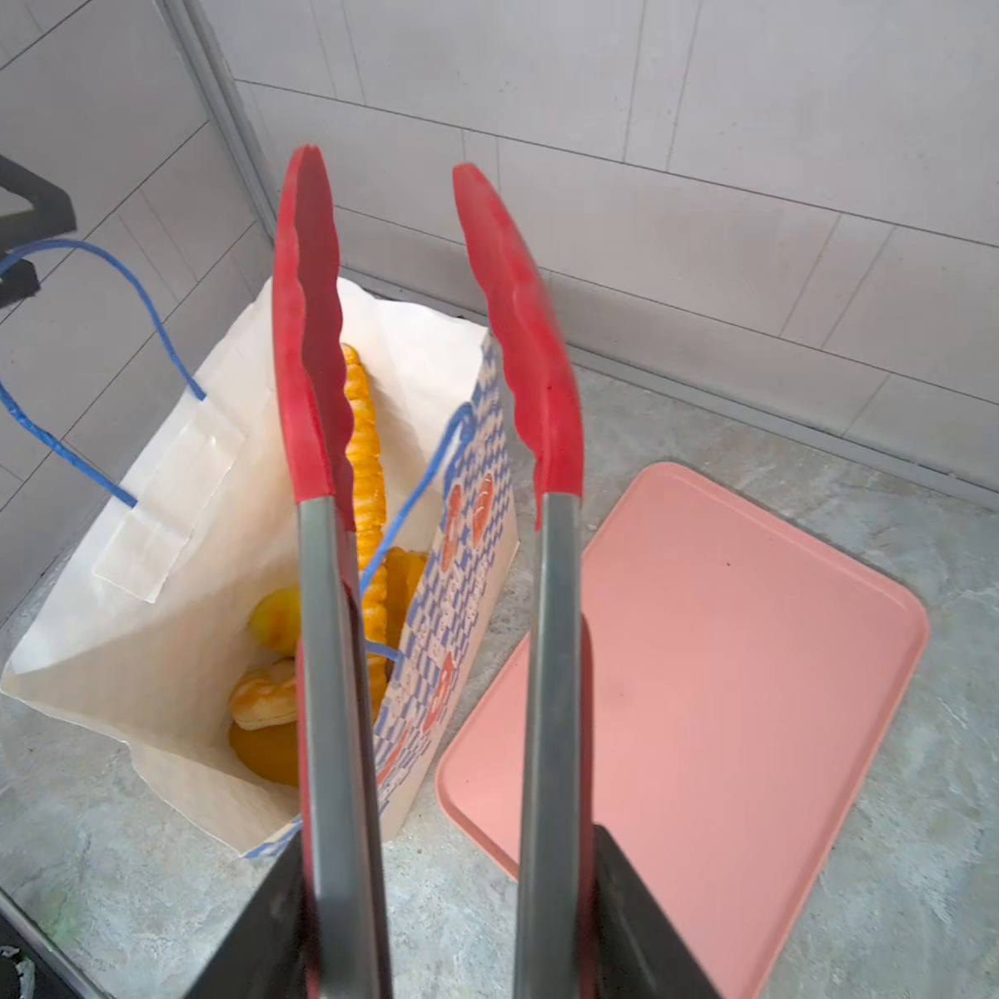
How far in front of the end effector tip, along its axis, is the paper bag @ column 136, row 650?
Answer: 20.5 centimeters from the fingertips.
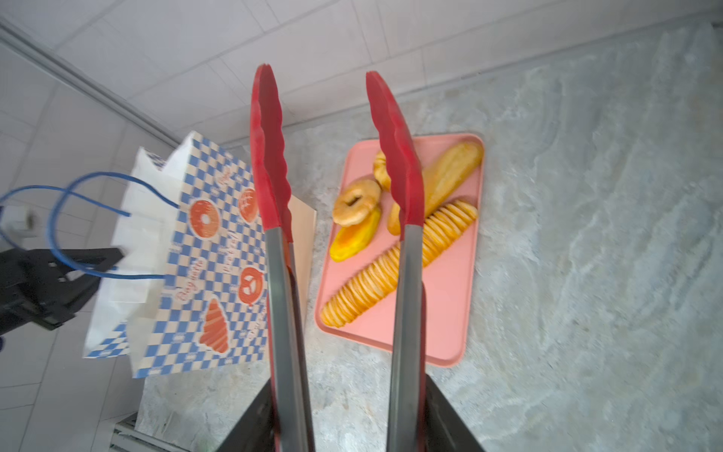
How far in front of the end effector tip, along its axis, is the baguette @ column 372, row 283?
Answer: 29.8 centimeters from the fingertips.
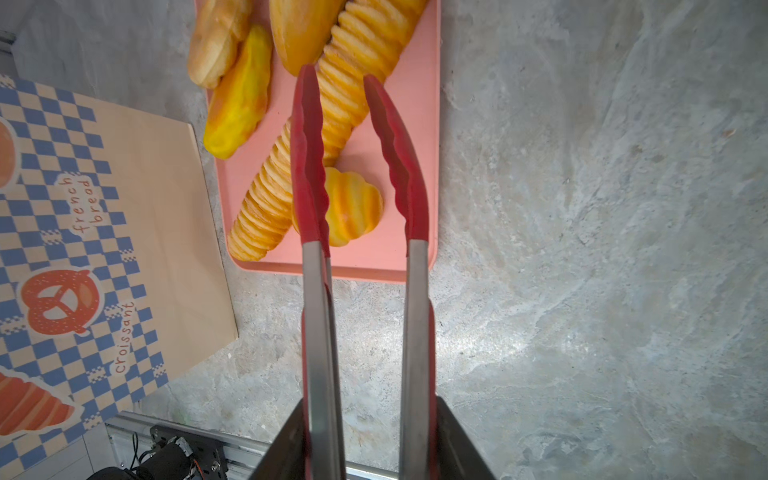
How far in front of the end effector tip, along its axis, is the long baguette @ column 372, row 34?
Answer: 19.7 centimeters from the fingertips.
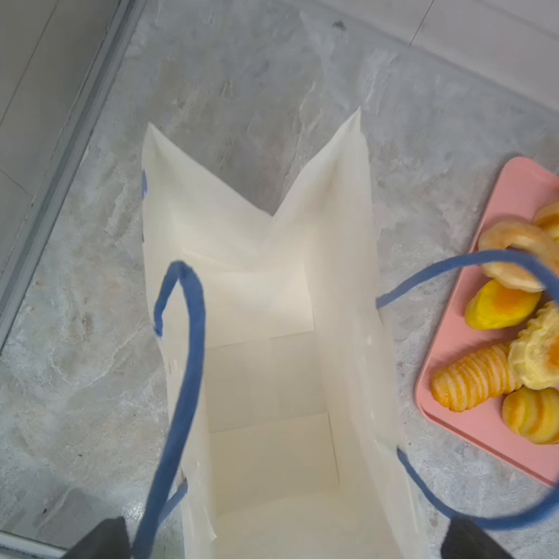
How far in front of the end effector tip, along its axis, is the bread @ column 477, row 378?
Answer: 31.0 centimeters from the fingertips.
